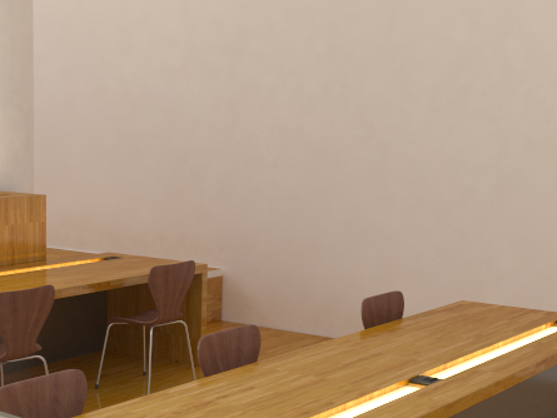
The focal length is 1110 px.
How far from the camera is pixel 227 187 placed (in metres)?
7.83

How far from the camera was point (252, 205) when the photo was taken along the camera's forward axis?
7.73 metres

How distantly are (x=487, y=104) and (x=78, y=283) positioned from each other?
274 cm

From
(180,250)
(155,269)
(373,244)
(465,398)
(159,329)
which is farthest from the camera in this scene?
(180,250)

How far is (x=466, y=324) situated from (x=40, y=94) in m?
4.99

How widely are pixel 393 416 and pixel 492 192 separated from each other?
372cm

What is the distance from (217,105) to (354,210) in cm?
129

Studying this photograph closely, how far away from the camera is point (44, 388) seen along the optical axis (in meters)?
3.21

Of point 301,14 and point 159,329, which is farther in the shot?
point 301,14

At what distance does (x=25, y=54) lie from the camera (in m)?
6.73

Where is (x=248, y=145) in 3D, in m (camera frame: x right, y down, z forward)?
(-0.21, -0.43, 7.72)

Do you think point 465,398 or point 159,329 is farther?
point 159,329

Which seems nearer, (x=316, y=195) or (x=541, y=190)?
(x=541, y=190)

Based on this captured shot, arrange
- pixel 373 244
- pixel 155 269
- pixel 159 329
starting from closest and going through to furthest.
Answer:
pixel 155 269
pixel 159 329
pixel 373 244

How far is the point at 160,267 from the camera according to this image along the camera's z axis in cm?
564

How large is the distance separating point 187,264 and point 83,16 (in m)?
3.31

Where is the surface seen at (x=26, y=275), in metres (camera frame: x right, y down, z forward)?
(-1.32, 0.35, 5.75)

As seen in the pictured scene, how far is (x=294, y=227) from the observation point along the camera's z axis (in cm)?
755

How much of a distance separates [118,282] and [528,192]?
2.51 m

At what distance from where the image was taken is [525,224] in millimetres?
6706

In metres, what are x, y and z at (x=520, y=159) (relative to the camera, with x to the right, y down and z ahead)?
(1.40, -0.28, 6.70)

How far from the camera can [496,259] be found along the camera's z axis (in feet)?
22.3

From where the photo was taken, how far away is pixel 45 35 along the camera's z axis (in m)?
8.68
